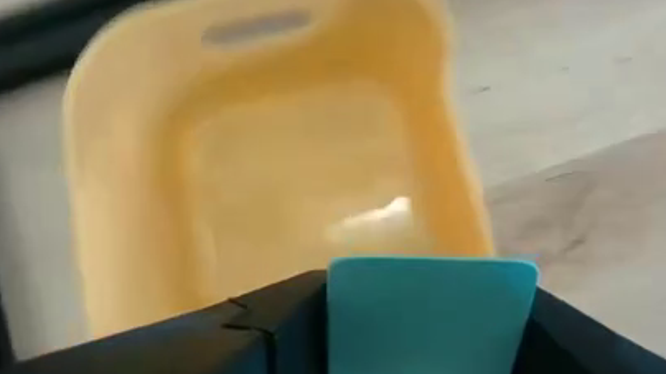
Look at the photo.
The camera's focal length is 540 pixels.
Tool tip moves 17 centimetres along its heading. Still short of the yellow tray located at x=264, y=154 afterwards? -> nope
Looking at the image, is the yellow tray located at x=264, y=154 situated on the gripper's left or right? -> left
